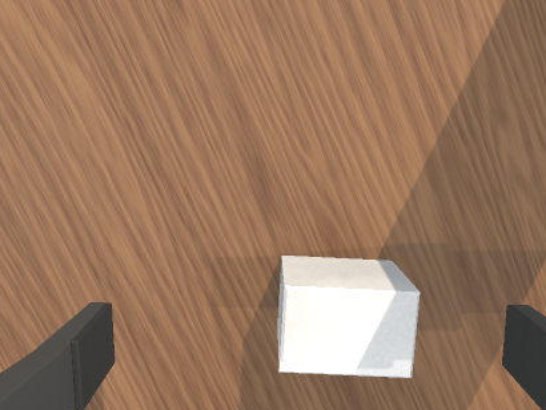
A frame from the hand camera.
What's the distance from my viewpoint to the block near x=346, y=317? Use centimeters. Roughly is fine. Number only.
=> 13
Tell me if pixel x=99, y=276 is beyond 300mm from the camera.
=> no
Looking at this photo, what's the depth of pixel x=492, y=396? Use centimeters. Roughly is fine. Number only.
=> 17
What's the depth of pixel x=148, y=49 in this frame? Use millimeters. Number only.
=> 143
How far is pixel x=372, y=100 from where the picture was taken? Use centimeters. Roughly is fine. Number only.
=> 15
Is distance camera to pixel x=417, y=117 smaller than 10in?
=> yes
